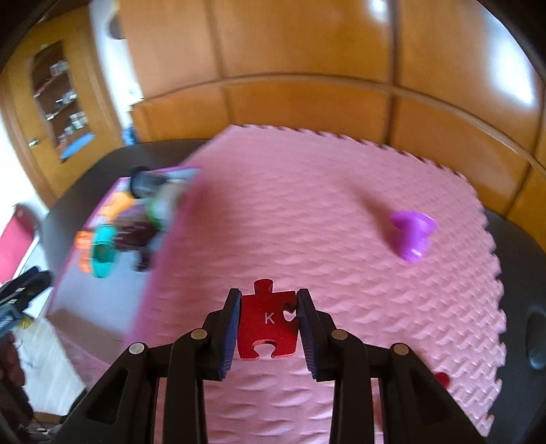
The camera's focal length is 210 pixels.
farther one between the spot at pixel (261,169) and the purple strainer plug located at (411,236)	spot at pixel (261,169)
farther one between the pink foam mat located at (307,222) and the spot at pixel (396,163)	spot at pixel (396,163)
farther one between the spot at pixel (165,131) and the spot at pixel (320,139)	spot at pixel (165,131)
